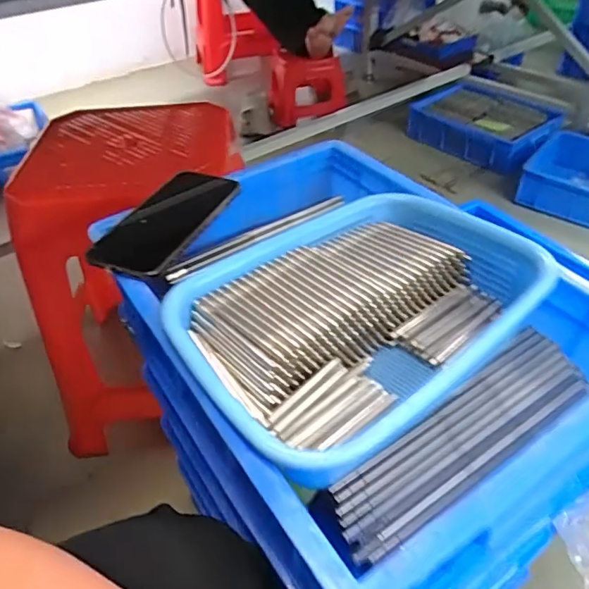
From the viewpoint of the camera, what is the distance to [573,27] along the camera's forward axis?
2122 mm

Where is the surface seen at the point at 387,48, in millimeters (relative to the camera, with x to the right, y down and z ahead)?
(420, -1109, 2282)

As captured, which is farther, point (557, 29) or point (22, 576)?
point (557, 29)

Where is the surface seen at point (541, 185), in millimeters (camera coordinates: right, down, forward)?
(660, -291, 1355)

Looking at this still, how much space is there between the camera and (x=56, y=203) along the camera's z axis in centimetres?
61.0

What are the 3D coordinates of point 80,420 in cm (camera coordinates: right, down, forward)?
(-33.5, 19.8, 79.4)

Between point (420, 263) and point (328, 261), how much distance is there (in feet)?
0.271

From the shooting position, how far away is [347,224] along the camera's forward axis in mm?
505

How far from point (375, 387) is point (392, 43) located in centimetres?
220.9

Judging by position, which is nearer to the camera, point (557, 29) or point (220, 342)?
point (220, 342)

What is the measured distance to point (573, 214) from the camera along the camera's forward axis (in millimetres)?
1324

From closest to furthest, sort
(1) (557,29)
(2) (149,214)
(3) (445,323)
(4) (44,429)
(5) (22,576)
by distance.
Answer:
1. (5) (22,576)
2. (3) (445,323)
3. (2) (149,214)
4. (4) (44,429)
5. (1) (557,29)

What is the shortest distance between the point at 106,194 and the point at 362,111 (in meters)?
1.284

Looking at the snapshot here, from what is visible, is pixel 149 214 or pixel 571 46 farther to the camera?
pixel 571 46

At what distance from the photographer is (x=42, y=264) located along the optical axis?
64.5 cm

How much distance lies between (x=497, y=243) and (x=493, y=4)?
2544mm

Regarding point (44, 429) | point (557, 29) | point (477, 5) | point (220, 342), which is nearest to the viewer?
point (220, 342)

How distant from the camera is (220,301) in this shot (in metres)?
0.405

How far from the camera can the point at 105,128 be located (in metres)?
0.728

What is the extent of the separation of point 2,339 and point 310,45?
1416 millimetres

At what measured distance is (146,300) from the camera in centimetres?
40.2

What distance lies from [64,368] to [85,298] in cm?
30.0

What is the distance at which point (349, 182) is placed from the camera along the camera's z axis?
0.595 m
